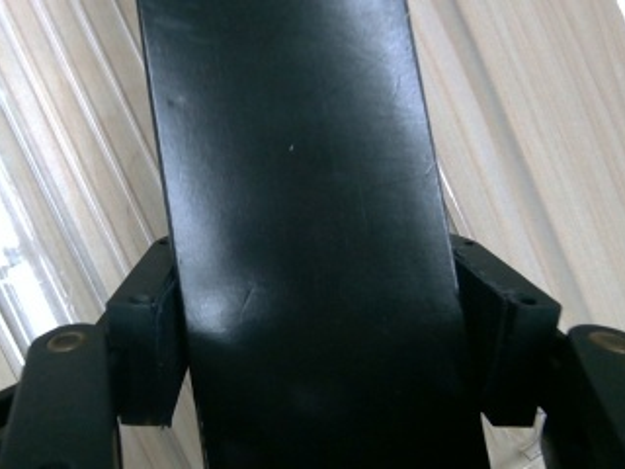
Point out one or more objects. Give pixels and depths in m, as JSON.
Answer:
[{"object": "case", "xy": [290, 145], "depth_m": 0.076}]

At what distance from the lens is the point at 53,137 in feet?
0.405

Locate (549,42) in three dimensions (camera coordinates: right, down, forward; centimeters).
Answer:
(9.1, -7.5, 17.2)

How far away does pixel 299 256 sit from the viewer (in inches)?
2.94

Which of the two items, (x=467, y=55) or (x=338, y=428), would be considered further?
(x=467, y=55)

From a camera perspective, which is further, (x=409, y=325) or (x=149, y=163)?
(x=149, y=163)

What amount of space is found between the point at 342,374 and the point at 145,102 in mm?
105

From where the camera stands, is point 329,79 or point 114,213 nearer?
point 329,79

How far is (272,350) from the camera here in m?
0.072

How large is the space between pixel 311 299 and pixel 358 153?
2.8 cm

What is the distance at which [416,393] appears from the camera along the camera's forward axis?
7.4cm

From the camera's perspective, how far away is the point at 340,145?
77mm

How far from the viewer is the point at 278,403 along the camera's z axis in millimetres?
71

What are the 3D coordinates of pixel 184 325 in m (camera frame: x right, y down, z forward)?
(-0.022, 0.016, 0.072)

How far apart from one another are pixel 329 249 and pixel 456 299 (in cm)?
2.4

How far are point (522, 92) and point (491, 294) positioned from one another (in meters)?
0.121

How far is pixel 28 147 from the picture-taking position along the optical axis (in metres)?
0.121

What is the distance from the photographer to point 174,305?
2.91 inches
